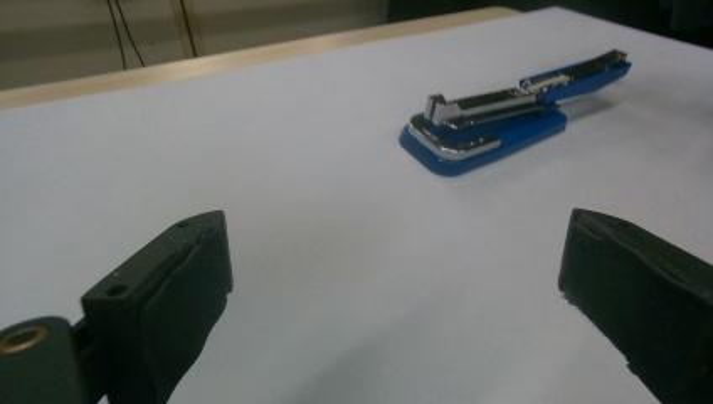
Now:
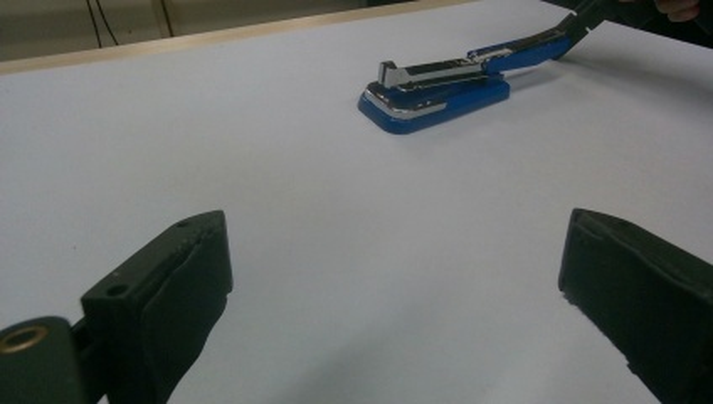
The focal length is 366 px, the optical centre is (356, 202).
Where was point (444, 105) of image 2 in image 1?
[498, 142]
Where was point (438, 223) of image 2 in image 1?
[505, 293]
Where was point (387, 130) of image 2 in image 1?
[435, 172]
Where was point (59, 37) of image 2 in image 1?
[84, 50]
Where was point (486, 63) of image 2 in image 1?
[542, 93]
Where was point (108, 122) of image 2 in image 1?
[129, 161]
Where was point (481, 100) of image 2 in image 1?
[537, 134]
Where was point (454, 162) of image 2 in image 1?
[514, 212]
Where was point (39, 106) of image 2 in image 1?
[58, 143]
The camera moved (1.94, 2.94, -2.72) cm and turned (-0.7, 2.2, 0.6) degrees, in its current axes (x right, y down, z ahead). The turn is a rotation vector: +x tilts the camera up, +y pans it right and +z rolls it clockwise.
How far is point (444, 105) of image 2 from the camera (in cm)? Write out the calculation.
Same point in image 1: (498, 142)
Lens distortion: small
Without the rotation = (498, 142) rotated by (0.7, -2.2, -0.6) degrees = (482, 137)
Disparity in x = 482 − 444 = 38 px
Pixels from centre = 482 − 356 = 126 px
Depth = (focal length × move right − pixels from centre × move ahead) / disparity = (366 × 1.94 − 126 × (-2.72)) / 38 = (710.04 − (-342.72)) / 38 = 1052.76 / 38 = 27.7 cm
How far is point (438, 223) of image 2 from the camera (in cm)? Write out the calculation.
Same point in image 1: (505, 293)
Lens distortion: small
Without the rotation = (505, 293) rotated by (0.7, -2.2, -0.6) degrees = (489, 286)
Disparity in y = 286 − 223 = 63 px
Pixels from centre = 286 − 202 = 84 px
Depth = (focal length × move down − pixels from centre × move ahead) / disparity = (366 × 2.94 − 84 × (-2.72)) / 63 = (1076.04 − (-228.48)) / 63 = 1304.52 / 63 = 20.7 cm
